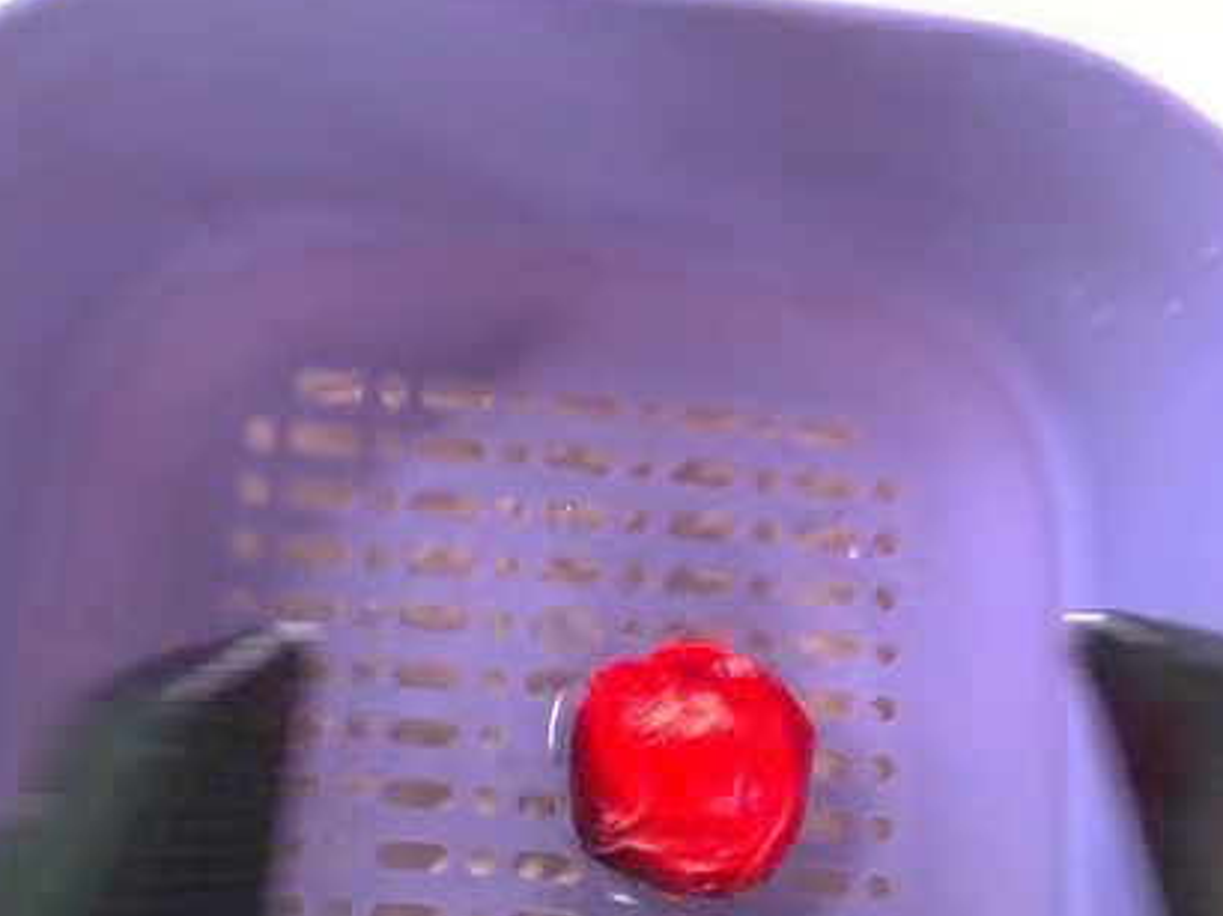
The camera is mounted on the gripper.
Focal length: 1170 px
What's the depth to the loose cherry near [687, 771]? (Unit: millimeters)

143 mm or so.

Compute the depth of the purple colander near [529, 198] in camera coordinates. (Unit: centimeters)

Close to 15.3 cm.

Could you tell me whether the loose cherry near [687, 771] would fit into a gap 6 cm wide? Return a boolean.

True

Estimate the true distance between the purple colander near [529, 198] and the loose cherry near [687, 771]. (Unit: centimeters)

Looks like 7.6 cm.

